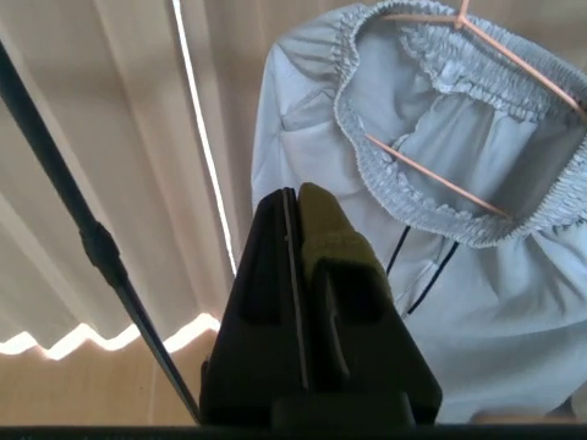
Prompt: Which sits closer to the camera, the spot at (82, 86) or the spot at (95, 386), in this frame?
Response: spot at (82, 86)

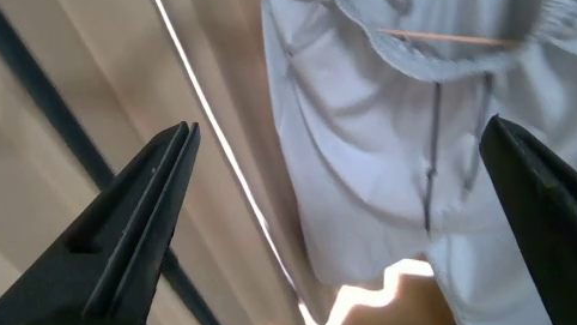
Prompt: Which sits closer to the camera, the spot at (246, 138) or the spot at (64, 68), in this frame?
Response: spot at (64, 68)

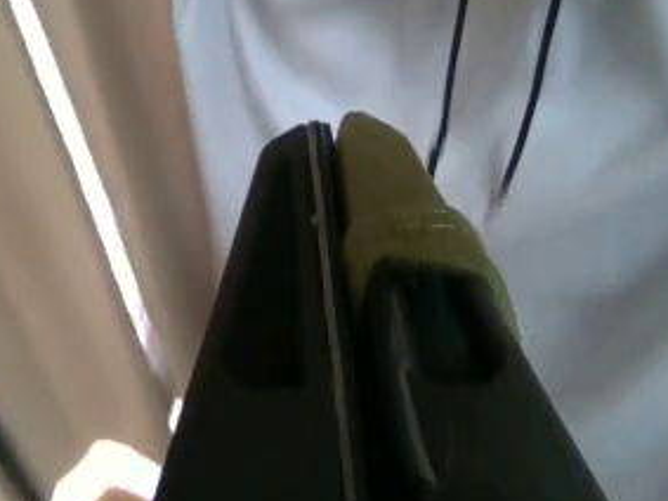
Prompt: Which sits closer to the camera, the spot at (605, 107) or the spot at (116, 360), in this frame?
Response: spot at (605, 107)

